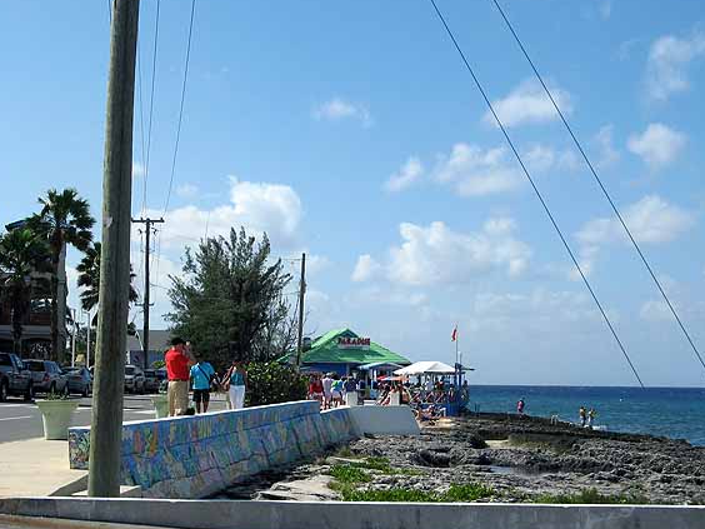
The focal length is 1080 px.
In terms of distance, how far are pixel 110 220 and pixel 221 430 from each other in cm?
842

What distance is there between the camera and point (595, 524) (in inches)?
467

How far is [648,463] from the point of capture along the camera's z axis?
33.0 metres

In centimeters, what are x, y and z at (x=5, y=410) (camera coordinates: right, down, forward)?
(-1049, 442, 3259)

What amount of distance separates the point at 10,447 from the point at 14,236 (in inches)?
1657

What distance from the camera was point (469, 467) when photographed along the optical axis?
2718cm

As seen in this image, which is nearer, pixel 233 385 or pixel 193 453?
pixel 193 453

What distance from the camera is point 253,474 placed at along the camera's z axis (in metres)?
20.5

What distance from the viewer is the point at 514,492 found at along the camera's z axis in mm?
18167

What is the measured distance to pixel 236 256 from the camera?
5100 centimetres

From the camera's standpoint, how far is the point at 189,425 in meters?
17.3

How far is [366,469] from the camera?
22897mm

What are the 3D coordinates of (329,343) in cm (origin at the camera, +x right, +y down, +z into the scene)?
(-132, 452, 6197)

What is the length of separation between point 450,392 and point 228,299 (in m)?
17.6

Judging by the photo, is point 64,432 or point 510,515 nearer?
point 510,515

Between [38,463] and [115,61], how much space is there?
6.52 metres

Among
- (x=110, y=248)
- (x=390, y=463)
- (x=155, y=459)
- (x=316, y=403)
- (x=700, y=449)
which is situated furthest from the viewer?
(x=700, y=449)

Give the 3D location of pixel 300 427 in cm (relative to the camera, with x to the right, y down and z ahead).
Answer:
(-127, 398, 2642)

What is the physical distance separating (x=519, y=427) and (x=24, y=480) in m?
45.2

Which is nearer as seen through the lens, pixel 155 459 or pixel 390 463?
pixel 155 459

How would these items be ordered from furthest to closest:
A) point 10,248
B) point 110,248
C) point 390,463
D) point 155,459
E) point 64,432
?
point 10,248 > point 390,463 > point 64,432 > point 155,459 > point 110,248

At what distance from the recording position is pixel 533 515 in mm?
11839

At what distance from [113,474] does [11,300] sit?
51364mm
